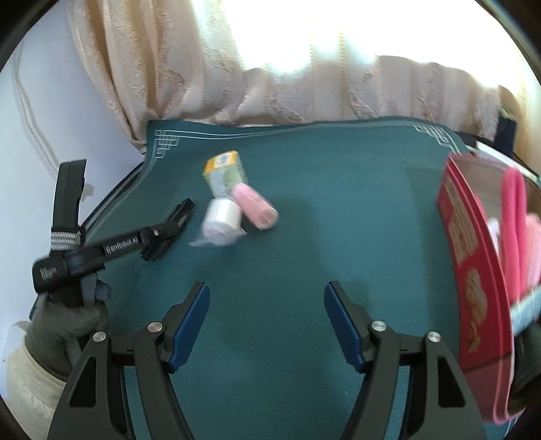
(1) Where along the depth axis is the spot at pixel (173,260), counting from the camera? Measure in millimeters.
Solution: 230
(2) distance from camera to the spot at pixel (341,80)? Measure in millimeters.
Solution: 316
(3) Roughly how much farther back than the spot at pixel (347,379) is the spot at pixel (165,94)? Measure in millimeters.
Solution: 309
(4) Quick check: how far is the spot at pixel (341,80) from the spot at pixel (381,264)? Measure in millimeters.
Solution: 371
(5) Estimate the true distance between the spot at pixel (183,350) and the spot at pixel (347,379). Measure in millimeters.
Solution: 108
(6) Which sits in front relative to the camera, the spot at pixel (381,264) or the spot at pixel (183,350)?
Solution: spot at pixel (183,350)
(7) Distance of the spot at pixel (156,347) from the lens? Measure in millimeters.
Solution: 60
